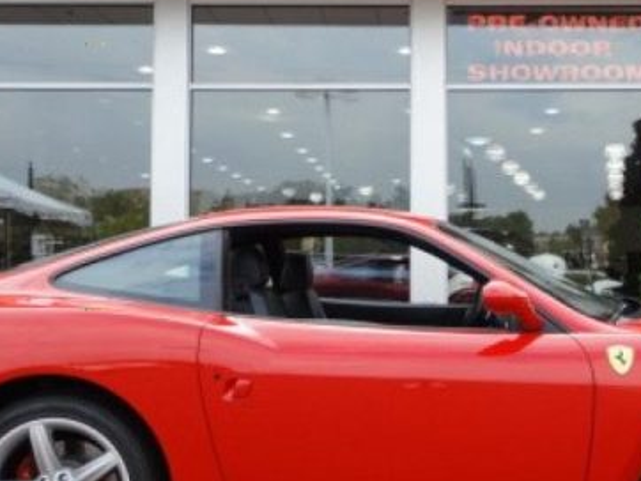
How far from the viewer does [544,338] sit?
3.76 metres

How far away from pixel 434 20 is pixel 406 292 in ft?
12.9

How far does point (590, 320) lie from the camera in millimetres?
3833

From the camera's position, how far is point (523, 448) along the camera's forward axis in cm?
368

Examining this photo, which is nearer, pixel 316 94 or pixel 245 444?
pixel 245 444

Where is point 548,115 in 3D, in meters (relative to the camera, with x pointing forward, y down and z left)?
(9.48, -1.14, -2.07)

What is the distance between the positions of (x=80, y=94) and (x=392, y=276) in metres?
4.28

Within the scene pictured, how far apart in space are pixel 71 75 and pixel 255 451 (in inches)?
268

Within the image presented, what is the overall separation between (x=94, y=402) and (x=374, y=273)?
11.2ft

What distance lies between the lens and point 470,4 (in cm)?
949

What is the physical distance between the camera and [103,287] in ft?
13.8

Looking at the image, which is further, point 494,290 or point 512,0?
point 512,0

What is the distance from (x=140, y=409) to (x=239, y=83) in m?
6.13

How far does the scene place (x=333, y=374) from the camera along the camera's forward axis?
3790 mm

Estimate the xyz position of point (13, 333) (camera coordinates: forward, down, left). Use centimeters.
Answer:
(399, 33, 110)

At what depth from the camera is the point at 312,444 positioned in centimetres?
379

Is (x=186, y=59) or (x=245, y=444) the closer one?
(x=245, y=444)

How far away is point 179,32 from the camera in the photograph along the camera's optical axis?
31.9 ft

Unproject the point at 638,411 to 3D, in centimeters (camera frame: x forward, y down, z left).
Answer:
(364, 60, -112)

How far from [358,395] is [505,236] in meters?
5.85

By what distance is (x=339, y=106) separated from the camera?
378 inches
